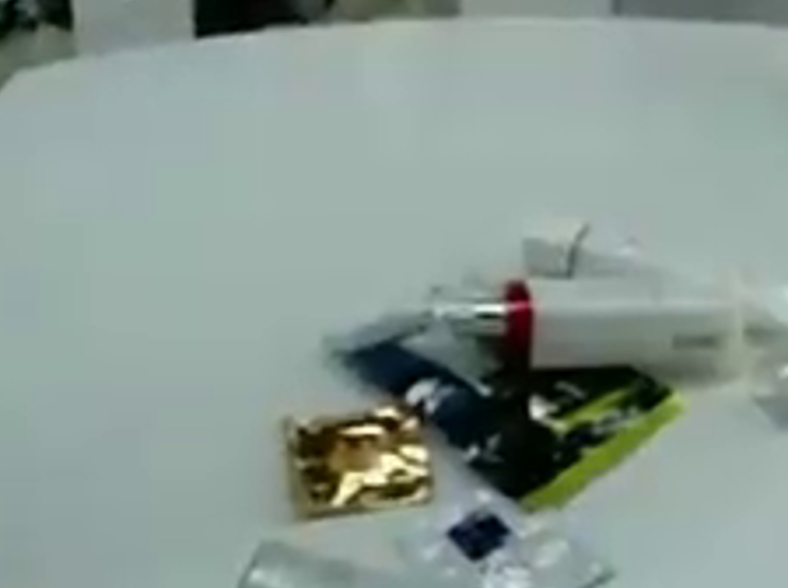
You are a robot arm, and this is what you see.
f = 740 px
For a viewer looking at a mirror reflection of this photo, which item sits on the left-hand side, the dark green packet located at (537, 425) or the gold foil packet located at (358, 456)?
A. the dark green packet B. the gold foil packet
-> A. the dark green packet
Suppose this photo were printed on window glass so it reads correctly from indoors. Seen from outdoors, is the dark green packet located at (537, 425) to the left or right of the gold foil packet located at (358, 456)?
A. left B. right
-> A. left
